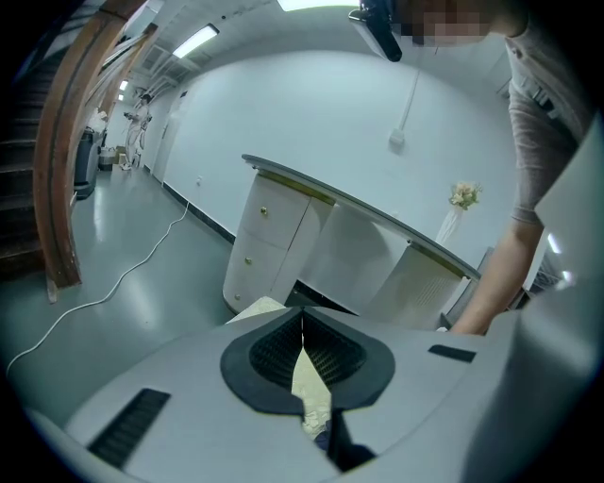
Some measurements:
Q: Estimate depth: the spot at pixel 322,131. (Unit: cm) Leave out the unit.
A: 90.1
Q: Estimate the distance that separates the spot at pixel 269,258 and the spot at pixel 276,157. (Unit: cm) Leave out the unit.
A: 87.5
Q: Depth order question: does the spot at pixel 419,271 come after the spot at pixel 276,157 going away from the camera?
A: no
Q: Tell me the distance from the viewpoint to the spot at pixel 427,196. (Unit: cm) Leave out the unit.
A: 73.5
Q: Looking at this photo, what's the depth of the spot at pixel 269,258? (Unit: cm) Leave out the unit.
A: 57.2
